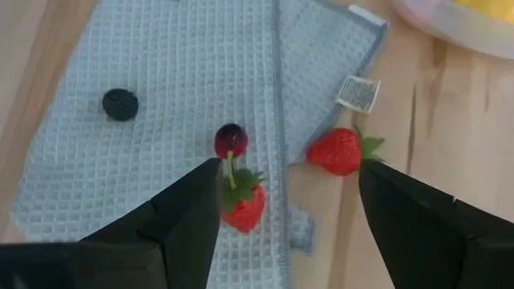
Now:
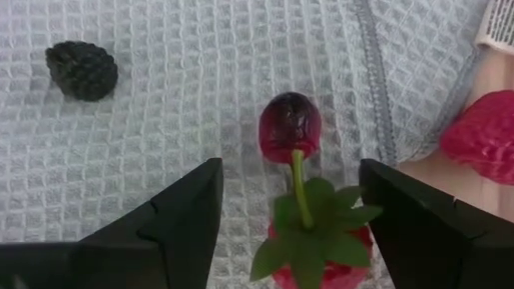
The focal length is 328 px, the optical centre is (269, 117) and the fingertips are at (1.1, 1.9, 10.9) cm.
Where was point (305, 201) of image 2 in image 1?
[232, 176]
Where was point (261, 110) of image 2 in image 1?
[216, 132]
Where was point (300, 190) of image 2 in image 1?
[230, 171]
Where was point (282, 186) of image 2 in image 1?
[224, 170]
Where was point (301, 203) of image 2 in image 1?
[230, 177]
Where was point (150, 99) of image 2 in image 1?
[156, 122]
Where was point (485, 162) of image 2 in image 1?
[327, 164]
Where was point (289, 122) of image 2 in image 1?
[229, 138]
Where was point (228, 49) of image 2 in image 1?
[202, 97]
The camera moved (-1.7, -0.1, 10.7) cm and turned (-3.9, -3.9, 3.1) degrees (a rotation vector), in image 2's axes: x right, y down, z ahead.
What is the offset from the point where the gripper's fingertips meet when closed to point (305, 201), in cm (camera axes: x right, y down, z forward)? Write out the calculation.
Same point in image 1: (232, 176)
Lens distortion: small
Without the rotation = (232, 176) rotated by (3.9, 3.9, -3.1) degrees = (257, 154)
Parallax in x = 257 − 305 = -48 px
Pixels from centre = 257 − 269 = -12 px
Depth = (focal length × move right − pixels from centre × move ahead) ÷ parallax = (328 × (-1.7) − (-12) × 10.7) ÷ (-48) = (-557.6 − (-128.4)) ÷ (-48) = -429.2 ÷ (-48) = 8.9 cm
Right of the camera = (x − centre x) × depth ÷ focal length = (305 − 269) × 8.9 ÷ 328 = 1.0 cm
Down from the camera = (y − centre y) × depth ÷ focal length = (201 − 117) × 8.9 ÷ 328 = 2.3 cm
Offset = (right, down, depth) − fingertips = (1.0, 2.3, 8.9) − (1.1, 1.9, 10.9) = (-0.1, 0.4, -2.0) cm
Between the fingers? yes
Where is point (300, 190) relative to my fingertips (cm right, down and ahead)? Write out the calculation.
Same point in image 1: (230, 171)
Lens distortion: small
Without the rotation = (230, 171) rotated by (3.9, 3.9, -3.1) degrees = (255, 149)
Parallax in x = 255 − 300 = -45 px
Pixels from centre = 255 − 269 = -14 px
Depth = (focal length × move right − pixels from centre × move ahead) ÷ parallax = (328 × (-1.7) − (-14) × 10.7) ÷ (-45) = (-557.6 − (-149.8)) ÷ (-45) = -407.8 ÷ (-45) = 9.1 cm
Right of the camera = (x − centre x) × depth ÷ focal length = (300 − 269) × 9.1 ÷ 328 = 0.9 cm
Down from the camera = (y − centre y) × depth ÷ focal length = (190 − 117) × 9.1 ÷ 328 = 2.0 cm
Offset = (right, down, depth) − fingertips = (0.9, 2.0, 9.1) − (1.1, 1.9, 10.9) = (-0.2, 0.1, -1.8) cm
Between the fingers? yes
